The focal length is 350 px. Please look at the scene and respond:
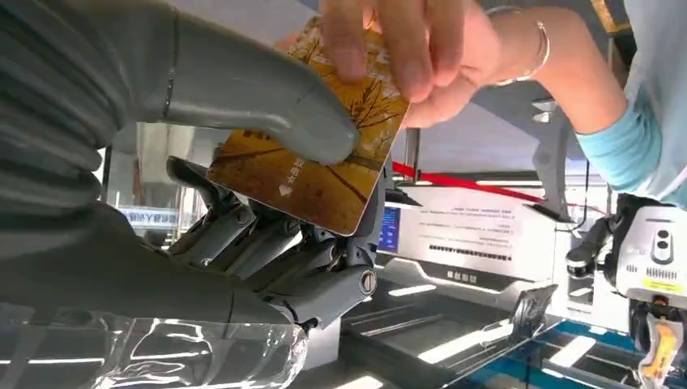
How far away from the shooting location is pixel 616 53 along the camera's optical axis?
2.13 meters

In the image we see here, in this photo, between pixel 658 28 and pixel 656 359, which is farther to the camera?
pixel 656 359

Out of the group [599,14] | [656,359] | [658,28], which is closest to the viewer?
[658,28]

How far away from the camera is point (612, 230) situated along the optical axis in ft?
5.03

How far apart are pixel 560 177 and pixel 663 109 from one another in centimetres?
301.6

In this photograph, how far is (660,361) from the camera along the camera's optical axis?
134.9 centimetres

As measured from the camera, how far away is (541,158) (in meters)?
3.20

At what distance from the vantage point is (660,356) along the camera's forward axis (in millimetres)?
1349

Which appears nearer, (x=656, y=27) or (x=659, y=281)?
(x=656, y=27)

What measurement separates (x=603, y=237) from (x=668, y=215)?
24.1 centimetres

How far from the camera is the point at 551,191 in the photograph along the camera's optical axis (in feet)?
10.23

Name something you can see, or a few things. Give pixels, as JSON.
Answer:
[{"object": "golden-brown card", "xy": [309, 174]}]

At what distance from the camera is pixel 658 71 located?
482 mm

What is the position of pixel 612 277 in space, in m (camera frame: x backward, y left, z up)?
(-1.494, -1.160, -0.347)

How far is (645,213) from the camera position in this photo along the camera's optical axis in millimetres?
1426

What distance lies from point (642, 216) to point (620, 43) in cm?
125.1

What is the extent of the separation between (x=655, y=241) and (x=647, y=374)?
1.735 feet

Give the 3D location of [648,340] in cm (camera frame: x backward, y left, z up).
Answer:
(-142.2, -124.8, -58.8)
